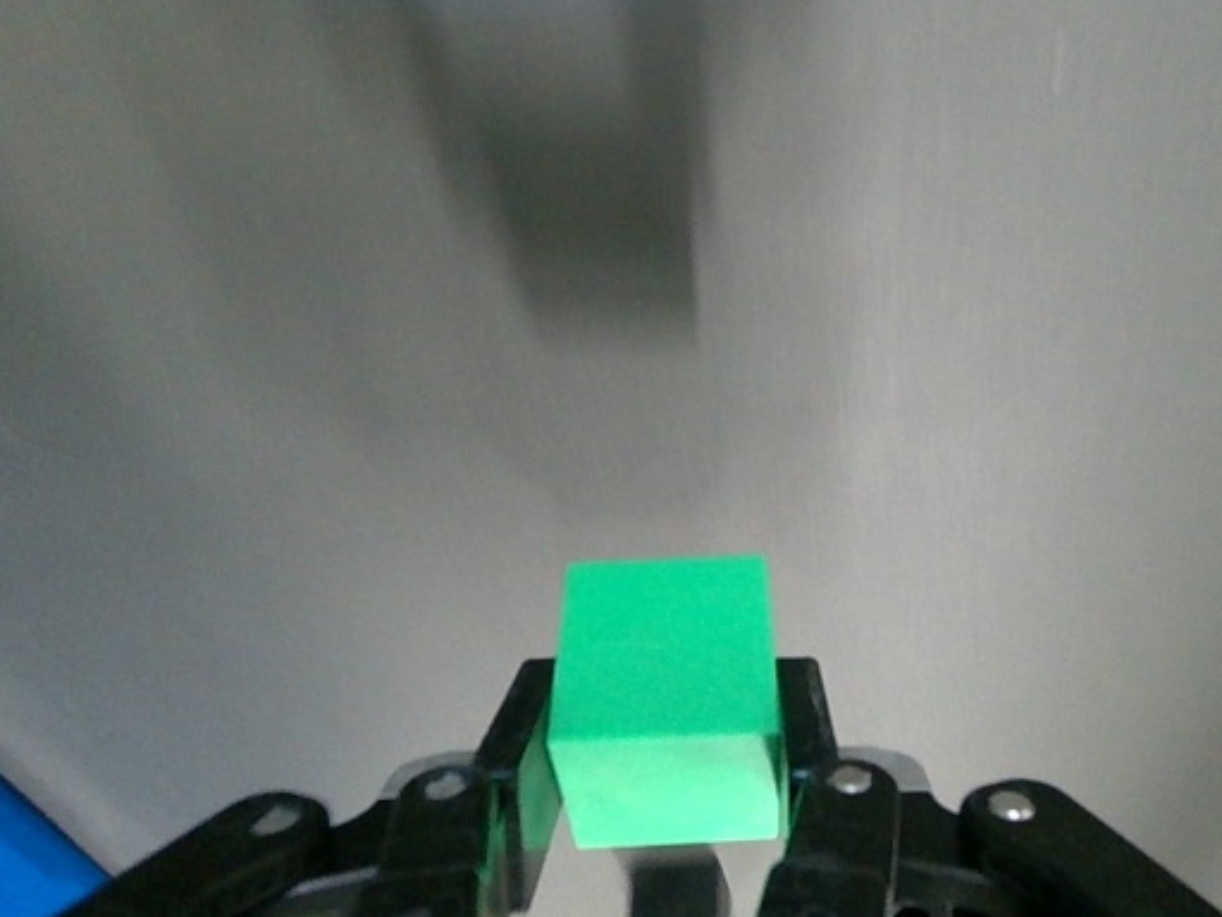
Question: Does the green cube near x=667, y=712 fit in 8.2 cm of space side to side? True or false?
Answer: True.

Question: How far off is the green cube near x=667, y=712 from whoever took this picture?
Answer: It's 13.9 cm away.

